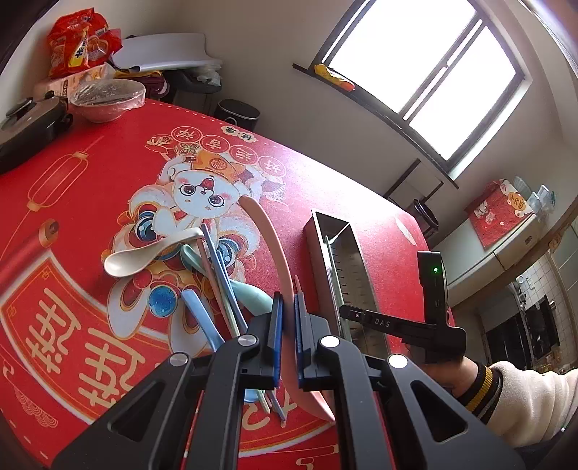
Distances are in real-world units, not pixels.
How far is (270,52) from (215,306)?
1240mm

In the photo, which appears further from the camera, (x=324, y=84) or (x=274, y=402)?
(x=324, y=84)

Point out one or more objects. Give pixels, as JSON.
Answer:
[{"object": "pink spoon", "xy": [269, 239]}, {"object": "counter", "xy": [90, 174]}]

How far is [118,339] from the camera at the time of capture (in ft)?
0.548

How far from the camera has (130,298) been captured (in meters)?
0.201

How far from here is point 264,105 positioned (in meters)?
1.101

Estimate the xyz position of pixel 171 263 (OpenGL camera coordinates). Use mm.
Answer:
(-146, -29, -253)

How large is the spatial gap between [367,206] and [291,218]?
304mm

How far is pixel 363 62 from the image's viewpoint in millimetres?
970

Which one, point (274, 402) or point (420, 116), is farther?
point (420, 116)

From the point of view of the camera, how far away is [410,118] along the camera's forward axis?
3.922 ft

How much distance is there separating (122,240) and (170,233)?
0.234 ft

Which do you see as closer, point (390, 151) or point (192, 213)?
point (192, 213)

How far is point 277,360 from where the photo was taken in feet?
0.240

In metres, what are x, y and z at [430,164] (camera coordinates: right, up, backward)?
(1.054, 0.560, -1.318)

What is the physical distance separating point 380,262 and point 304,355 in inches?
17.62

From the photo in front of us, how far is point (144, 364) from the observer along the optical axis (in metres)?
0.167

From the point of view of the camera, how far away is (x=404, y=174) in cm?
140.6
